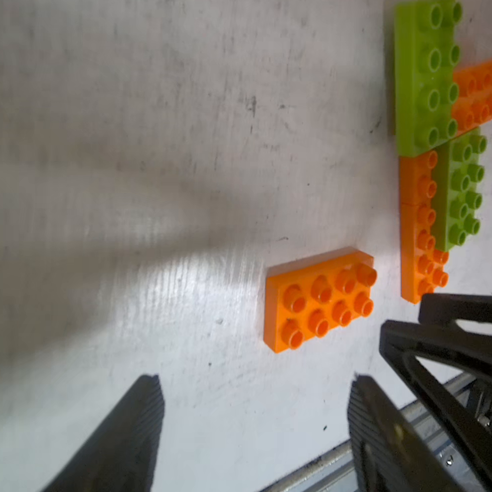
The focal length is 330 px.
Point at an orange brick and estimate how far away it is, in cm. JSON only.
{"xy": [319, 297], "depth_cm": 15.5}
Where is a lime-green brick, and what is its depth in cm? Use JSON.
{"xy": [459, 172], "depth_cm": 18.3}
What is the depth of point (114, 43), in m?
0.097
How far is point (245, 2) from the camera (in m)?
0.116
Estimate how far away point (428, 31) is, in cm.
14.5
